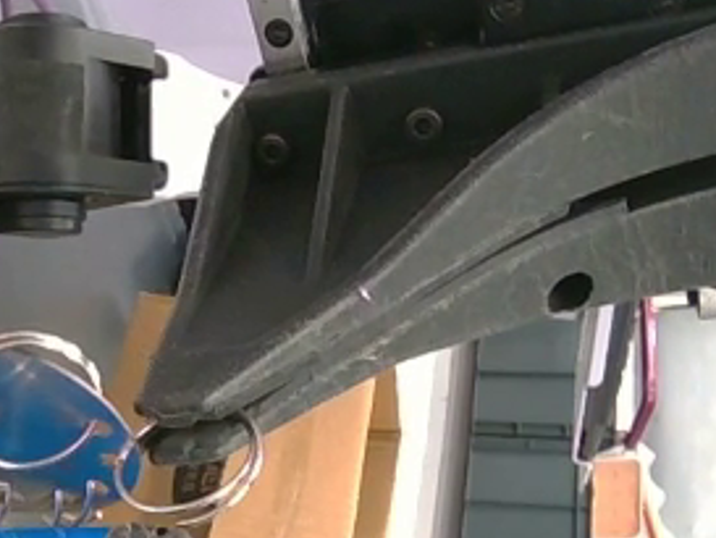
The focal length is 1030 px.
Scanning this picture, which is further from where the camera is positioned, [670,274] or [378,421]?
[378,421]

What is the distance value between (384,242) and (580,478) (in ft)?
7.944

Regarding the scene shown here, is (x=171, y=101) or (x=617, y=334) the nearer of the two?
(x=171, y=101)

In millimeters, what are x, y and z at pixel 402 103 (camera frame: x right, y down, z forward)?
(7, -30, 201)

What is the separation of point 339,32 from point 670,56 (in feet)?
0.220

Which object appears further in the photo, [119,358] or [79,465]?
[119,358]

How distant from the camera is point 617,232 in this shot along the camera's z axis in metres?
0.191

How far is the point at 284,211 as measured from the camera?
0.196 meters

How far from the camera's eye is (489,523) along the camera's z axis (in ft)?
7.974

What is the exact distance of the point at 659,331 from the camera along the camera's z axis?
305.8 cm

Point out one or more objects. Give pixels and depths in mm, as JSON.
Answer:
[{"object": "blue-headed key", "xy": [32, 415], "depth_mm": 156}]

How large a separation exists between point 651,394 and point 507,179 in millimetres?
2743

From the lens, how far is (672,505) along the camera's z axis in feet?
9.056

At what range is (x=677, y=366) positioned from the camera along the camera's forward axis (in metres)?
2.997

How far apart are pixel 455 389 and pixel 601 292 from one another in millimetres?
2508

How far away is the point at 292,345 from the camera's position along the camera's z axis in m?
0.161

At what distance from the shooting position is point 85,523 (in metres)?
0.160

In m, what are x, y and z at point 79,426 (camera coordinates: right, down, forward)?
(-0.044, 0.025, 0.157)
